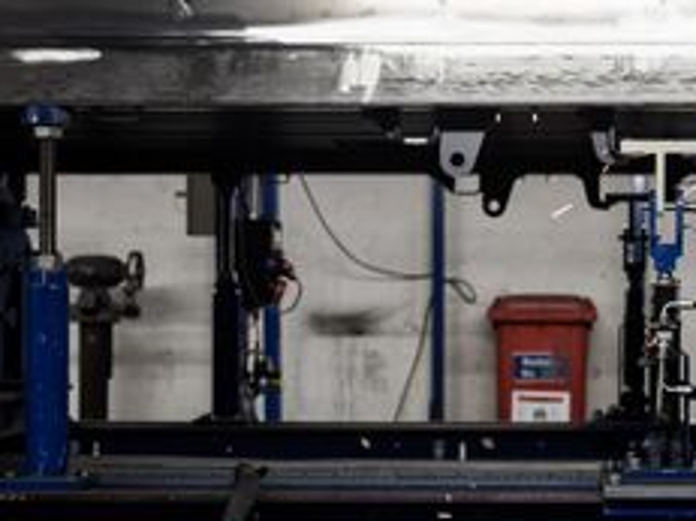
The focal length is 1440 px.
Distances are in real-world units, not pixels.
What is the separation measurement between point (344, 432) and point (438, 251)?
150 inches

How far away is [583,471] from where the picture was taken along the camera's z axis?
481 centimetres

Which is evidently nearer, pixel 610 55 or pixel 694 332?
pixel 610 55

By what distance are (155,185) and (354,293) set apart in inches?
60.7

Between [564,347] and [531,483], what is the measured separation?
4.27 meters

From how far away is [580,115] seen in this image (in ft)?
16.5

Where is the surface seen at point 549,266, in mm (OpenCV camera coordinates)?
(1327, 39, 9400)

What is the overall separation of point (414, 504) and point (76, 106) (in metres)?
1.74

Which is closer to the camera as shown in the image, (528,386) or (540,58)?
(540,58)

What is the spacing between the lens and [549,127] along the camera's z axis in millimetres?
5400

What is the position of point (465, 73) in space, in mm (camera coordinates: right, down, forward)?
(384, -609, 4691)

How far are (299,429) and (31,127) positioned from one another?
1.56 meters

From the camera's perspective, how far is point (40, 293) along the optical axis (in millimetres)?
4537

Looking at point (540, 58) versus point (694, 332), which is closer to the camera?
point (540, 58)

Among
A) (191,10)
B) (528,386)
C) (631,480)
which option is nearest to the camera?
(631,480)

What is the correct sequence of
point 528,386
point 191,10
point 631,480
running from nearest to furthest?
point 631,480, point 191,10, point 528,386

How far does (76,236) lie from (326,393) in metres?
1.98

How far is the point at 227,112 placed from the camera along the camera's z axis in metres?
5.10

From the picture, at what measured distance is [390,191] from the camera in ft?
31.7

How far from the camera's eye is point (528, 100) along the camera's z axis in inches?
183

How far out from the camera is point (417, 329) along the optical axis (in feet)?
31.1

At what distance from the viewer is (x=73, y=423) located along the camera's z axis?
19.6 ft

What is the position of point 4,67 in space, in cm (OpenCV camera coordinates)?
(-110, -63, 487)
